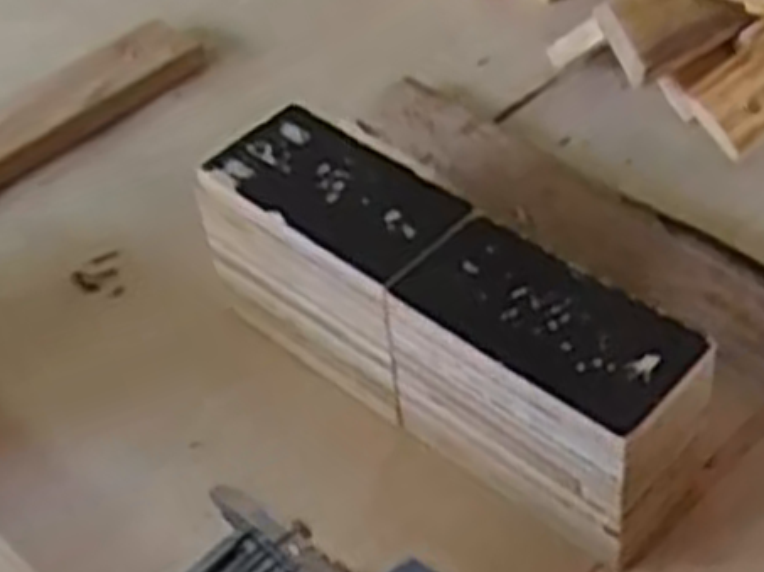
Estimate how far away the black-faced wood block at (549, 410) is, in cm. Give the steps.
Edges: (399, 278), (693, 475)
True span ≈ 14.4 cm
Span in pixels = sqrt((693 - 399)^2 + (475 - 278)^2) = 354 px
Focal length ≈ 1300 px
Depth = focal length * true span / span in pixels = 1300 * 14.4 / 354 = 52.9 cm
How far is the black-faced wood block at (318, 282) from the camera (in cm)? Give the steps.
Edges: (283, 108), (398, 420)
True span ≈ 14.9 cm
Span in pixels = sqrt((398 - 283)^2 + (420 - 108)^2) = 333 px
Depth = focal length * true span / span in pixels = 1300 * 14.9 / 333 = 58.2 cm
